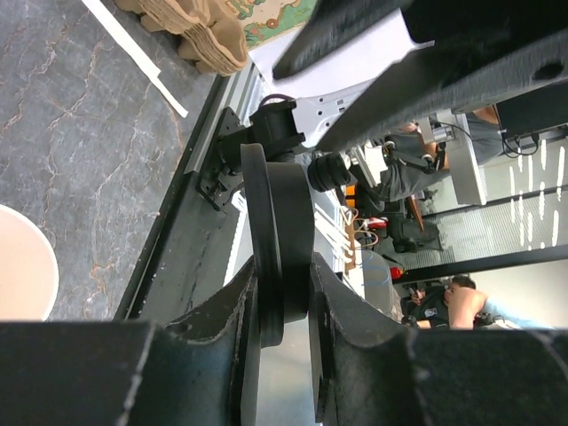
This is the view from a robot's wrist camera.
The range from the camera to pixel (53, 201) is 12.3 inches.
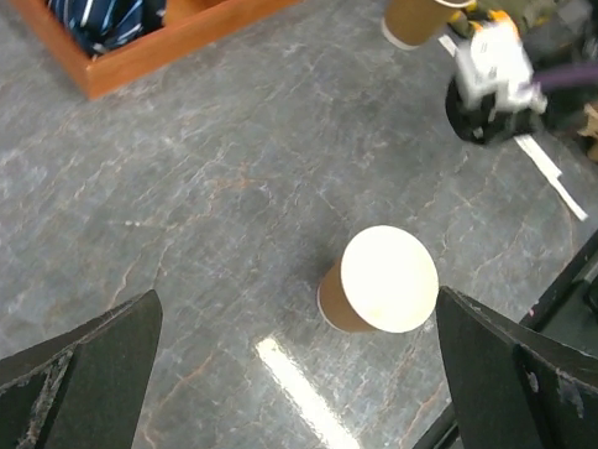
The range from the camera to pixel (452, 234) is 21.5 inches.
